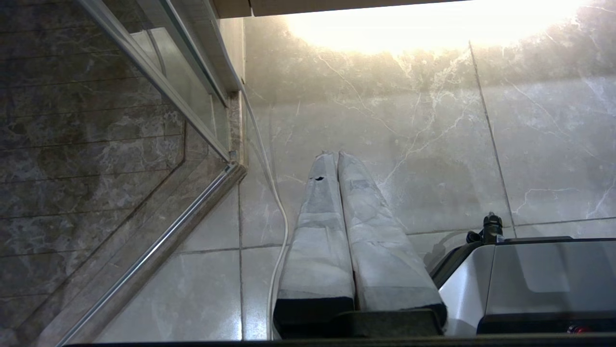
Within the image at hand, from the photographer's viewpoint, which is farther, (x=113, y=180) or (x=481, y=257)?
(x=113, y=180)

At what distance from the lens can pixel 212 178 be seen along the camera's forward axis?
59.4 cm

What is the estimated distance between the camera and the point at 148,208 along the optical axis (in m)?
0.59

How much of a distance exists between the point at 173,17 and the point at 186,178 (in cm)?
30.1

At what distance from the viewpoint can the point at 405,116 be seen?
2.154 ft

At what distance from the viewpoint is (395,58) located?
2.272 ft

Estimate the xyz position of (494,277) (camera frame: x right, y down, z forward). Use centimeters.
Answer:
(24.3, 12.7, 38.5)

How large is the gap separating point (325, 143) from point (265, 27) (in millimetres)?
317

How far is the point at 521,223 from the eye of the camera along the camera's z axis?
1.942 feet

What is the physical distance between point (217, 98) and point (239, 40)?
161mm

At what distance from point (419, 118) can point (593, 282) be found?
393mm

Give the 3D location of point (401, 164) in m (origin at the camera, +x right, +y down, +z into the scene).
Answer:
(0.202, -0.025, 0.631)

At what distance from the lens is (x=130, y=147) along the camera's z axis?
0.62 metres

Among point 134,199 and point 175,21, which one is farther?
point 134,199

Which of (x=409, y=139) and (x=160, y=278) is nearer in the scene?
(x=160, y=278)

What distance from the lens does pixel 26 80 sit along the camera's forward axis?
0.66 meters

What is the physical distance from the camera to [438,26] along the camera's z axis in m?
0.71

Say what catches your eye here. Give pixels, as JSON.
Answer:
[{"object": "glass shower door", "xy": [159, 251]}, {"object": "white cable", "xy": [280, 207]}]
